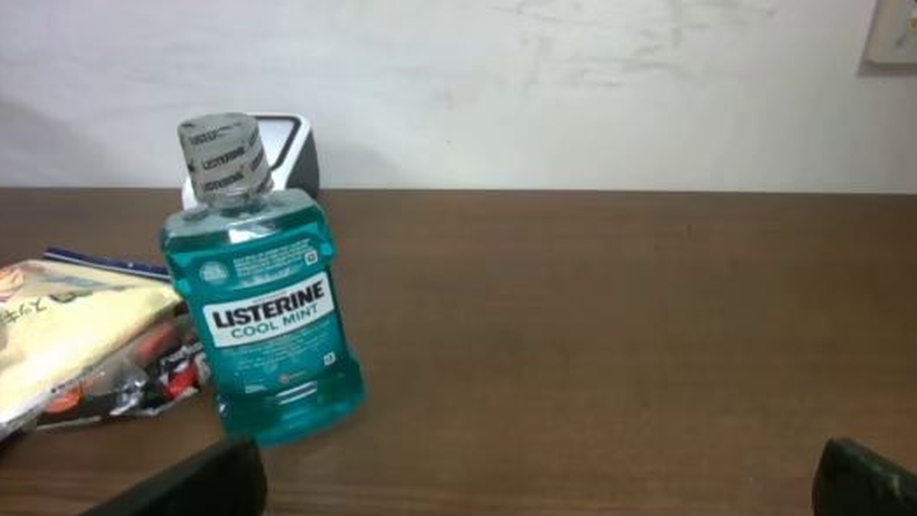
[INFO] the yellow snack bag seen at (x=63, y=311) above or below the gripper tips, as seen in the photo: Above.
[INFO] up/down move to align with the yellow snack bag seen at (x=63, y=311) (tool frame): Down 3 inches.
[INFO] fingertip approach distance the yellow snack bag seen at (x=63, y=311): 8 inches.
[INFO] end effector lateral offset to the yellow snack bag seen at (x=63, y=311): Left 10 inches.
